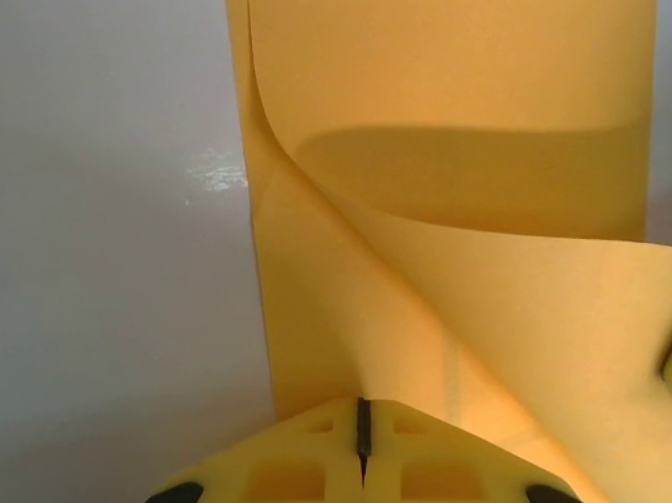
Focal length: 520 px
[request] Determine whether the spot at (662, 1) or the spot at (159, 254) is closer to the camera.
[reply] the spot at (159, 254)
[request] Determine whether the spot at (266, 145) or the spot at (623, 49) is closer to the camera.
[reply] the spot at (266, 145)
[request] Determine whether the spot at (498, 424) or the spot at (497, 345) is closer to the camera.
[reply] the spot at (497, 345)
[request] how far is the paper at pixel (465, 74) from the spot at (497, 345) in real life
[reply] 1.9 inches
